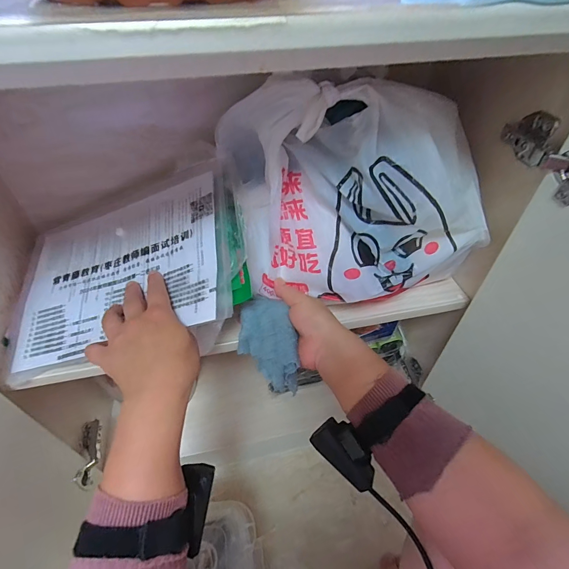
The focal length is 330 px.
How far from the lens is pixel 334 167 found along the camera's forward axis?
1.200ft

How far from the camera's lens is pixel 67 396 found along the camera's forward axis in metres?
0.557

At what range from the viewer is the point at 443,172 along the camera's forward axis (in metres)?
0.352

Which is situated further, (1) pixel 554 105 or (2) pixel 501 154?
(2) pixel 501 154

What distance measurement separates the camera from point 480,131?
44.6cm

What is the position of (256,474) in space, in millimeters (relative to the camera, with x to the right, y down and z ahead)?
(-62, 412, 725)

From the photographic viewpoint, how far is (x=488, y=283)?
449 millimetres

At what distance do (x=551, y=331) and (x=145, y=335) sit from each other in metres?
0.446

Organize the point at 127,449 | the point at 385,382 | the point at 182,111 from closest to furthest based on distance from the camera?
the point at 127,449
the point at 385,382
the point at 182,111

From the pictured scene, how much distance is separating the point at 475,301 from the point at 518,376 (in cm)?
11.0

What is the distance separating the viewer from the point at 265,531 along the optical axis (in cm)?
66.2

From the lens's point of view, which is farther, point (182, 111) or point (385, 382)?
point (182, 111)

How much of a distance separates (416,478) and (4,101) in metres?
0.643

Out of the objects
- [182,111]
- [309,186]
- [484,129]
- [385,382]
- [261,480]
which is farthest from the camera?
[261,480]

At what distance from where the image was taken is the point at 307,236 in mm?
412

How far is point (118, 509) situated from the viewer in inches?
9.68

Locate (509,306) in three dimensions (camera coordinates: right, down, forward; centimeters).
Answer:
(28.8, 2.9, 42.7)

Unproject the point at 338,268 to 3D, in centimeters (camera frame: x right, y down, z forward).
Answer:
(6.6, -2.0, 41.4)

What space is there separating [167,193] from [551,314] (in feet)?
1.615

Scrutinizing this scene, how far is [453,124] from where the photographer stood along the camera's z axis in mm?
380

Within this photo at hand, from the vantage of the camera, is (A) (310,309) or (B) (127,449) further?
(A) (310,309)

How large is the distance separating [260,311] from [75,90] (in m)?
0.382

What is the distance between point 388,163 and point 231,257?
0.194m
